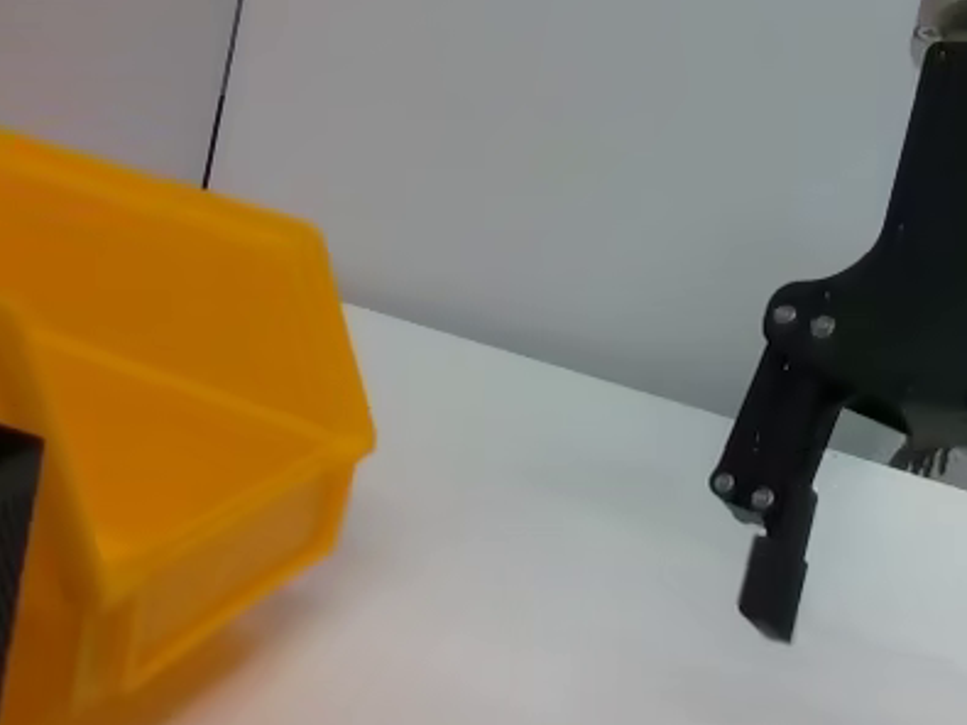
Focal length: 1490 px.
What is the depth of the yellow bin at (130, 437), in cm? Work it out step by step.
Actual size ~ 18.0 cm
Edge pixels: (33, 140), (216, 670)
Size in pixels = sqrt((216 - 33)**2 + (670 - 140)**2) = 561 px
Distance = focal length * actual size / size in pixels = 1490 * 18.0 / 561 = 47.8 cm
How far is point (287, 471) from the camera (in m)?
0.431
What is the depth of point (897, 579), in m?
0.621
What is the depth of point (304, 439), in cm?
46.4
